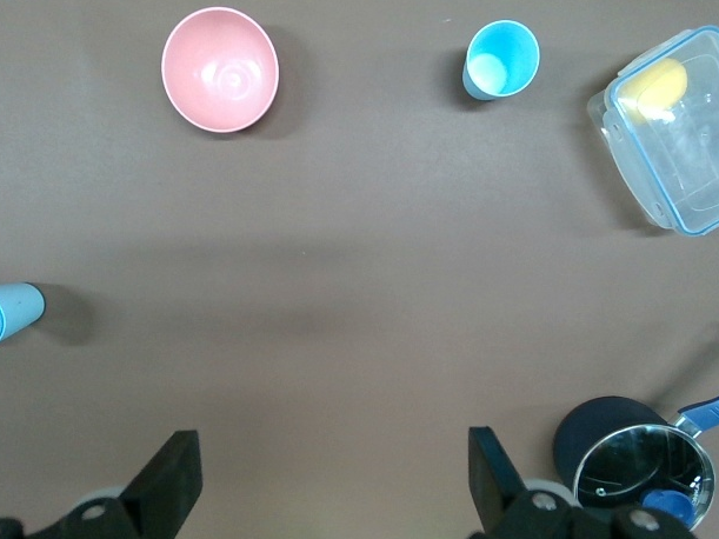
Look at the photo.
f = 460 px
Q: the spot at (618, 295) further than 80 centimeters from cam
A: no
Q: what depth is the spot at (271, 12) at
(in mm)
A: It's about 551 millimeters away.
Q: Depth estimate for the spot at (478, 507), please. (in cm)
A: Roughly 13.6 centimeters.
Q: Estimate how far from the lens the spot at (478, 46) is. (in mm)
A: Roughly 518 millimeters from the viewpoint.
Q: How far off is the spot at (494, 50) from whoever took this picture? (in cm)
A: That's 53.3 centimeters.
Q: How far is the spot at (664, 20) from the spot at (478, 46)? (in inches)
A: Just about 9.1 inches.
